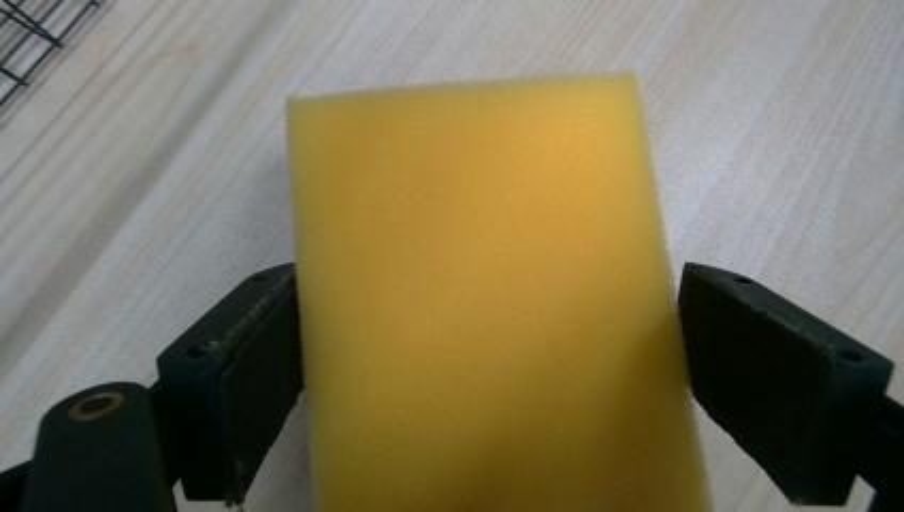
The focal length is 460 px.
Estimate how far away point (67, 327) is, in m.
0.108
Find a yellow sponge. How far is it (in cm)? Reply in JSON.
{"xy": [497, 385], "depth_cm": 7.5}
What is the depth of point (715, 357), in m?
0.083
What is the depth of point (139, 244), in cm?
11.1
